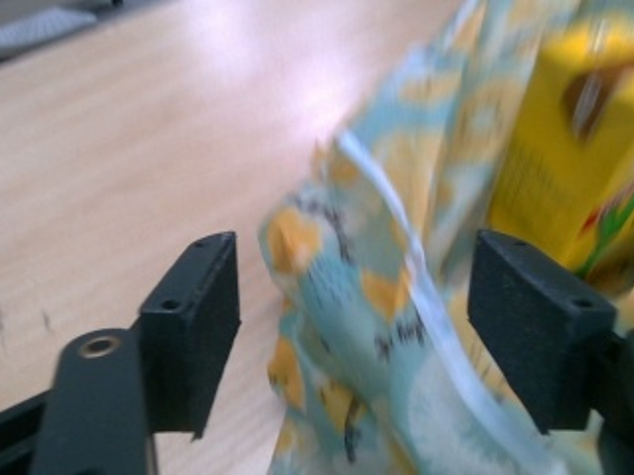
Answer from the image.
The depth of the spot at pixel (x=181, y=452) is 17 cm.
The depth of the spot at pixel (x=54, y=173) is 28 cm.
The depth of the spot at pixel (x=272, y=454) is 16 cm.
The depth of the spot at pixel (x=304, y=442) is 16 cm.
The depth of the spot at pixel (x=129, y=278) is 22 cm.
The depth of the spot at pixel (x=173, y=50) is 37 cm.
